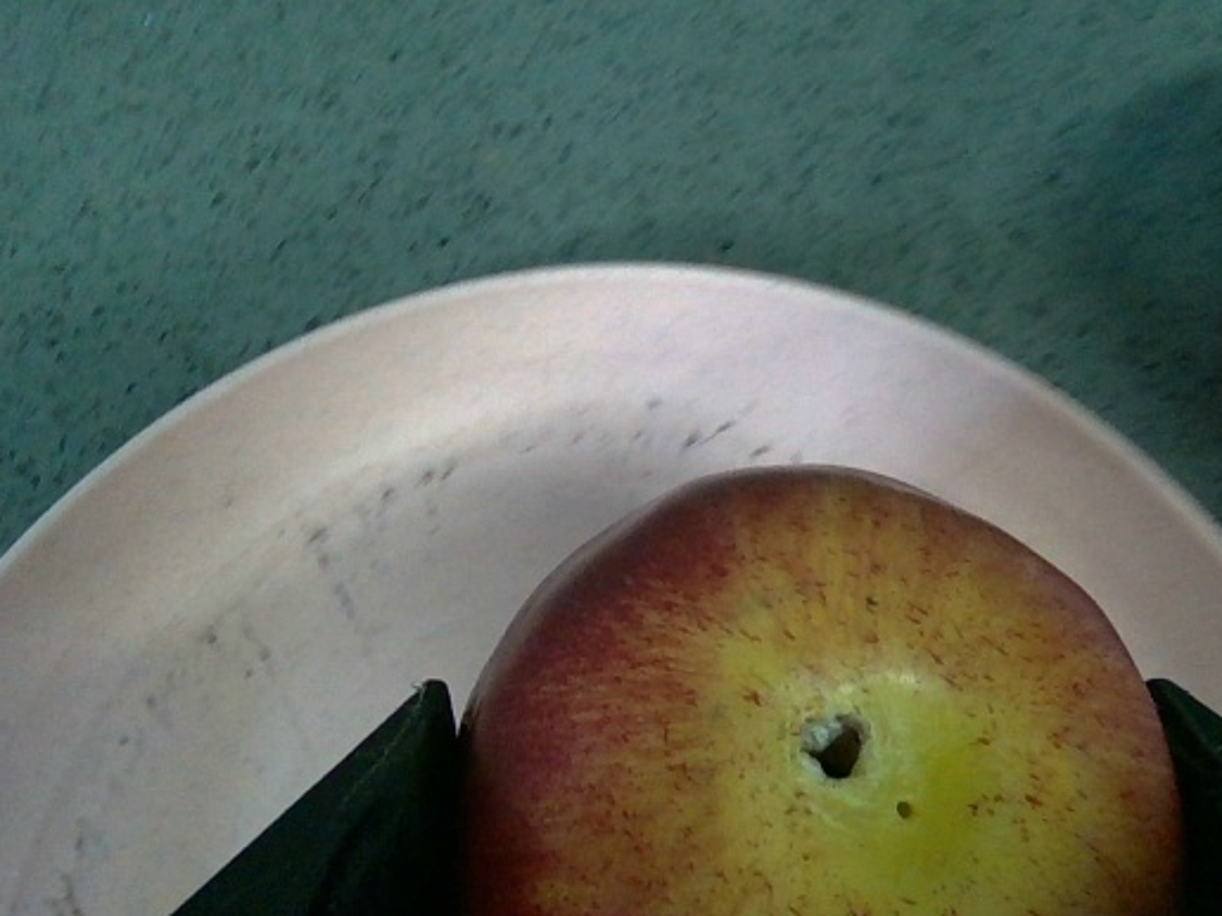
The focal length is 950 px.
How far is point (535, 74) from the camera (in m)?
0.216
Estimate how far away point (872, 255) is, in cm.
19.8
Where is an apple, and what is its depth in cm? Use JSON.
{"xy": [822, 791], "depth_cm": 7.6}
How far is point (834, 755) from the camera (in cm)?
7.9
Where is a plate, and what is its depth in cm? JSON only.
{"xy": [326, 535], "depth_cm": 16.9}
